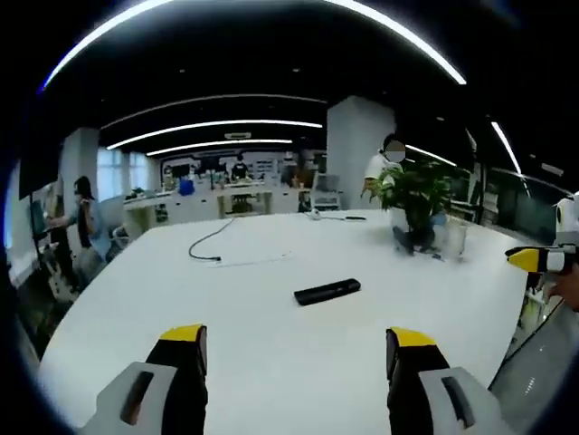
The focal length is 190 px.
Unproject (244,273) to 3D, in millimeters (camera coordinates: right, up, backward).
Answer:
(-144, -106, -480)

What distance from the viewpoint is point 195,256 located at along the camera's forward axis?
56.4cm

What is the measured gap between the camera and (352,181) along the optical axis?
2.842 meters

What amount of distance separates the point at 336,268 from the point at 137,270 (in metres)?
0.621

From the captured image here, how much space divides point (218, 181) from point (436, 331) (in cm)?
354.1

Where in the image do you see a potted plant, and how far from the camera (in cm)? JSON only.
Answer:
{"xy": [418, 195], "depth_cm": 59.8}

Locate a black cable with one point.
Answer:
[217, 259]

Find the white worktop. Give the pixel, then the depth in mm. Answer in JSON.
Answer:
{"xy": [272, 362], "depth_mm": 230}

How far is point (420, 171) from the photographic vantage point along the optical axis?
62.1 cm

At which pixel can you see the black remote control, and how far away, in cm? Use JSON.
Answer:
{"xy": [327, 293], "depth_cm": 38.1}

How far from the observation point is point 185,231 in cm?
82.5

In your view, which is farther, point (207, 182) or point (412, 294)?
point (207, 182)

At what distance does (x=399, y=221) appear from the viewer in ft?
2.224

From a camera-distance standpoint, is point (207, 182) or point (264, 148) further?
point (264, 148)

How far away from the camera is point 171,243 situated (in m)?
0.672

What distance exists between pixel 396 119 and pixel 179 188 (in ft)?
13.152

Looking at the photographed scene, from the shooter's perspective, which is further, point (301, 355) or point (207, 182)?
point (207, 182)

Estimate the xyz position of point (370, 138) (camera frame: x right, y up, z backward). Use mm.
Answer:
(1145, 1526, -2679)

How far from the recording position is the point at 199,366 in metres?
0.068

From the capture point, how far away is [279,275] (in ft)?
1.534

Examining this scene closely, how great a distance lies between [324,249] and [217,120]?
12.973ft
